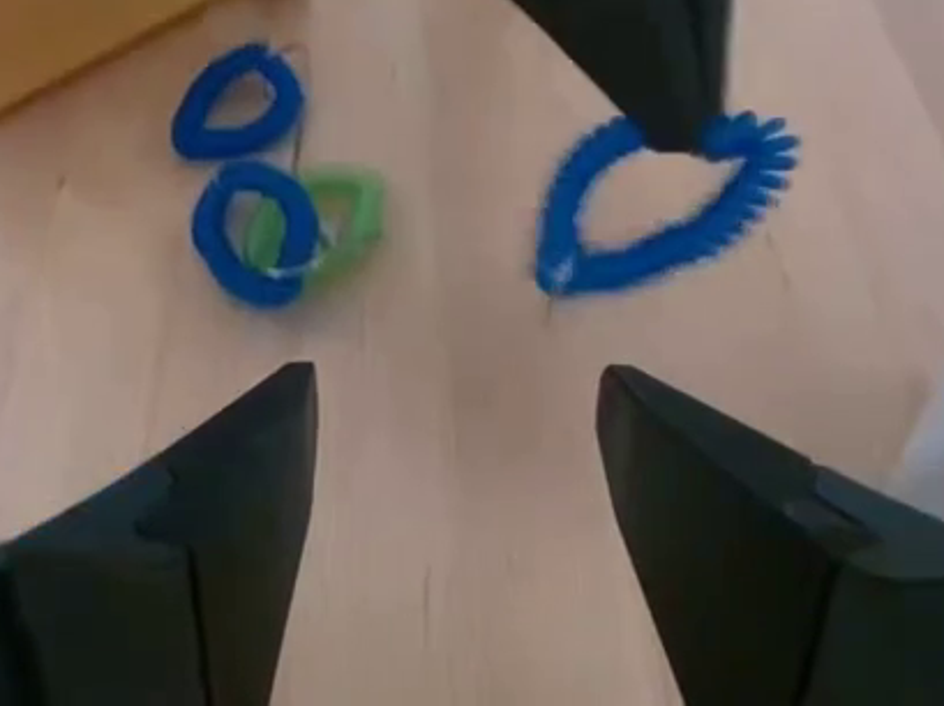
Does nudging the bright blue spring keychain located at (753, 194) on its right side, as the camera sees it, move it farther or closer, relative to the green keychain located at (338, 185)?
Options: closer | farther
closer
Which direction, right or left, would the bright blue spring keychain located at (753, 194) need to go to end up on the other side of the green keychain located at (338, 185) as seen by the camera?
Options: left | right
left
